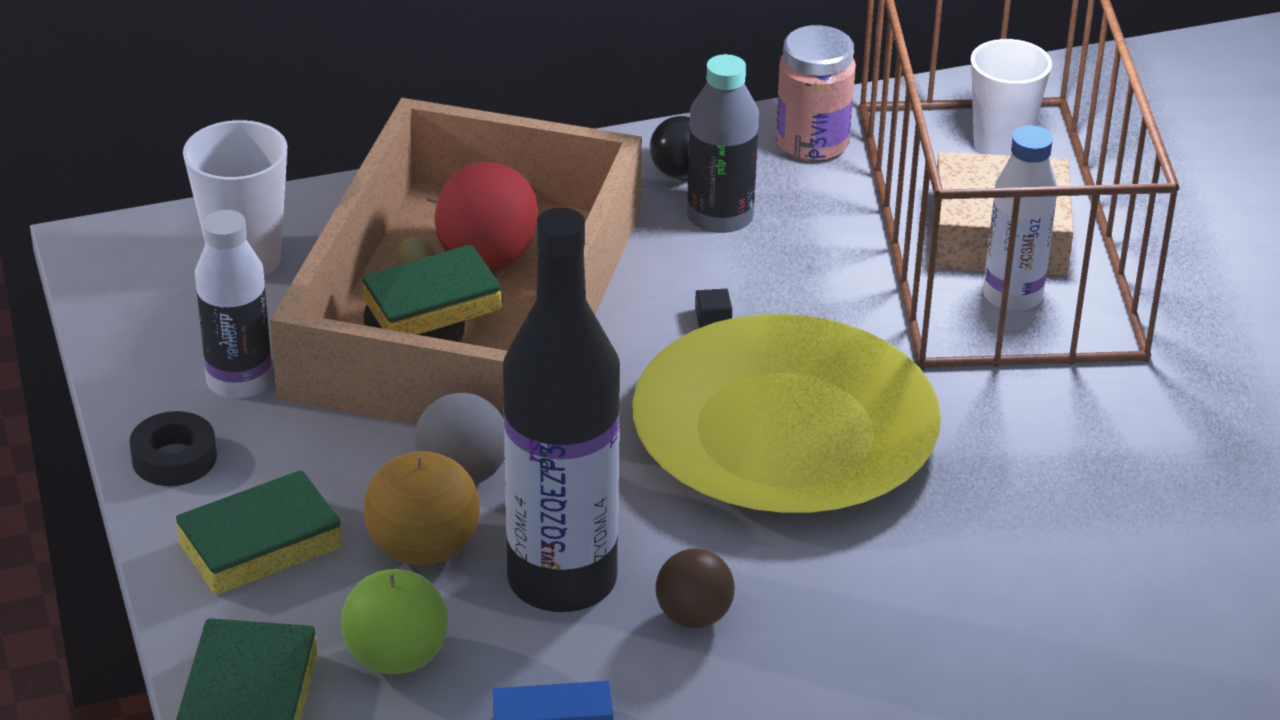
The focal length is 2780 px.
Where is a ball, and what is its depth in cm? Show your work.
Pixel: (695, 588)
Edge pixels: (695, 548), (695, 627)
Span in pixels = 627 - 548 = 79 px
Actual span ≈ 5.3 cm
Depth = focal length · actual span / span in pixels = 2780 · 5.3 / 79 = 186.5 cm
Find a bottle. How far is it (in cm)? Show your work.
Pixel: (561, 434)
Edge pixels: (504, 409), (619, 409)
Span in pixels = 619 - 504 = 115 px
Actual span ≈ 7.5 cm
Depth = focal length · actual span / span in pixels = 2780 · 7.5 / 115 = 181.3 cm
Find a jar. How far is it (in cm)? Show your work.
Pixel: (815, 93)
Edge pixels: (812, 160), (819, 25)
Span in pixels = √((819 - 812)² + (160 - 25)²) = 135 px
Actual span ≈ 11.2 cm
Depth = focal length · actual span / span in pixels = 2780 · 11.2 / 135 = 230.6 cm
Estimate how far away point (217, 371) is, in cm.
204.6
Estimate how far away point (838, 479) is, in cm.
199.1
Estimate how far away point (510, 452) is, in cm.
182.3
